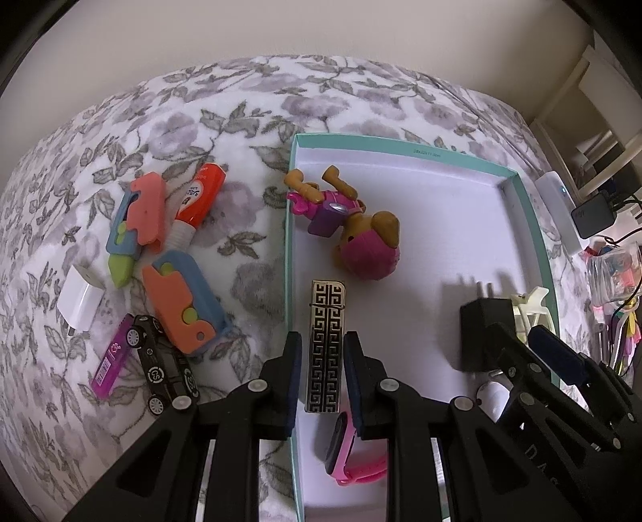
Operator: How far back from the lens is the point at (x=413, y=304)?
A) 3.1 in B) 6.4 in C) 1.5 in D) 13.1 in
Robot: B
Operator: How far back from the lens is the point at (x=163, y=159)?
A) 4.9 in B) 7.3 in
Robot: B
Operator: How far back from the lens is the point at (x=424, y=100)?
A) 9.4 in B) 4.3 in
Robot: A
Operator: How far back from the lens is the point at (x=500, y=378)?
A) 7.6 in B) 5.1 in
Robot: B
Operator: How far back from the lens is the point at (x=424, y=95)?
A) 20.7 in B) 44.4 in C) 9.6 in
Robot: C
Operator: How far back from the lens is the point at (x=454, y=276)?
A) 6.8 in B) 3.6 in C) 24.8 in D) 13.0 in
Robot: A
